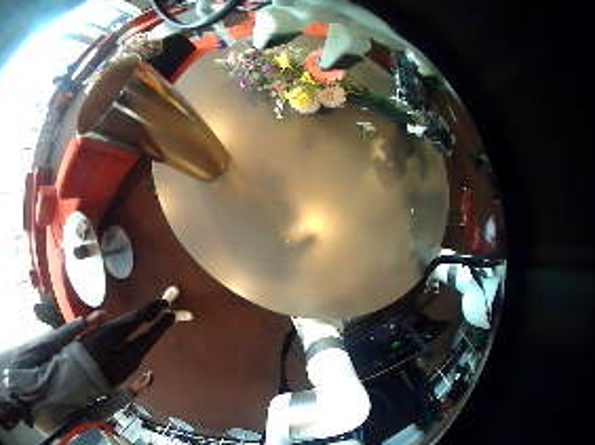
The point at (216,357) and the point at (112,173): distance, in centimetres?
approximately 205.1cm

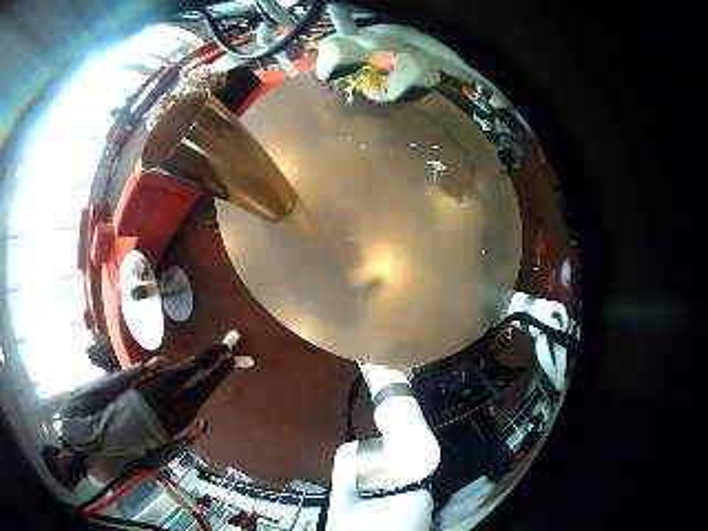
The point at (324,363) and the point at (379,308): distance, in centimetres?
approximately 108.7cm

